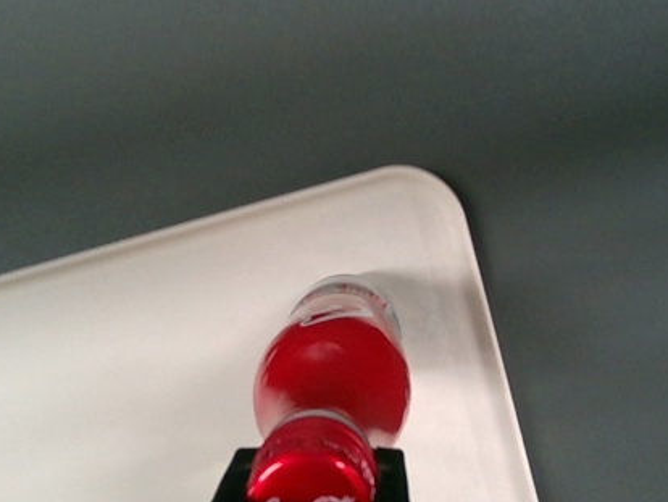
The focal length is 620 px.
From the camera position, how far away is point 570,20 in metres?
0.29

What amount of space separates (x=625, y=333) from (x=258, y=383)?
19.2 cm

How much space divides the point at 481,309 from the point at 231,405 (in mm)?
132

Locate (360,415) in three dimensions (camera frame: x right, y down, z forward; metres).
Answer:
(0.007, 0.044, 0.166)

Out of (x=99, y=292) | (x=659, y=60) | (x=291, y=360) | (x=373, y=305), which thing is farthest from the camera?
(x=99, y=292)

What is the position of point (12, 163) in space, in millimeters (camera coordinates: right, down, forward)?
(-162, -44, 317)

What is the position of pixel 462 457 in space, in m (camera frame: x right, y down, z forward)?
(0.062, 0.100, 0.296)

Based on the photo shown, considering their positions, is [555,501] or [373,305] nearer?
[373,305]

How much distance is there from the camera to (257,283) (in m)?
0.31

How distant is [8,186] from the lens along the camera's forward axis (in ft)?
1.04

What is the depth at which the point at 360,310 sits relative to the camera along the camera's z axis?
0.20 m

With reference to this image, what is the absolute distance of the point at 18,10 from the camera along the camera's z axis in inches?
12.42

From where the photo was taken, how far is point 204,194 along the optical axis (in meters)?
0.31

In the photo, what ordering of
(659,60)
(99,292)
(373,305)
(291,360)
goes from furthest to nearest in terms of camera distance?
(99,292)
(659,60)
(373,305)
(291,360)

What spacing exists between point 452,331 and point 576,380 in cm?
6.3

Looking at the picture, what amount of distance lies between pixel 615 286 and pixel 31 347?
29.0 centimetres

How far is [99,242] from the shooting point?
0.32m

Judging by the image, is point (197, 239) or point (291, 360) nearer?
point (291, 360)

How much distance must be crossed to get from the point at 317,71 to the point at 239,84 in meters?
0.04

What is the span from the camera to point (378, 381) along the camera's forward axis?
0.17 metres

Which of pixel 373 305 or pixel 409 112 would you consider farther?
pixel 409 112

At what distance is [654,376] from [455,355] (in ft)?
0.31

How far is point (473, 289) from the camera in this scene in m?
0.30
